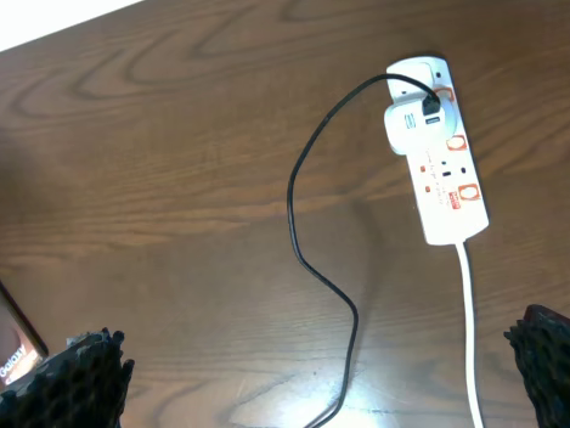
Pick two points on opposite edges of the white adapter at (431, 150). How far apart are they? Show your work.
True span: about 20.5 cm
Edge pixels: (406, 59), (457, 242)
Span in the image = sqrt((457 - 406)^2 + (242 - 59)^2) = 190 px
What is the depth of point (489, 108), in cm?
43.6
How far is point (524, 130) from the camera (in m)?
0.42
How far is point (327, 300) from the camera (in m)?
0.45
